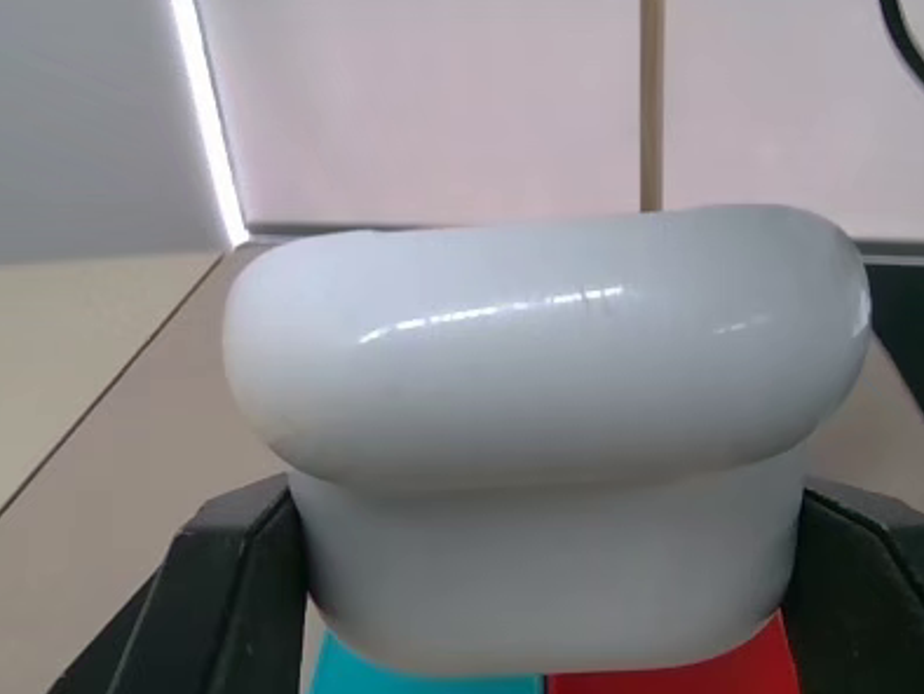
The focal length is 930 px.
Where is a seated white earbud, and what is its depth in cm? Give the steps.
Pixel: (540, 427)
Opposite edges: (291, 465), (815, 427)
Size in the image = √((815 - 291)² + (465 - 427)²) = 525 px
True size ≈ 4.4 cm
Distance from the camera = focal length × true size / size in the image = 930 × 4.4 / 525 = 7.8 cm
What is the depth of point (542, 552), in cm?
8.6
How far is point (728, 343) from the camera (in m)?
0.071
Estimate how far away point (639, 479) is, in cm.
8.0
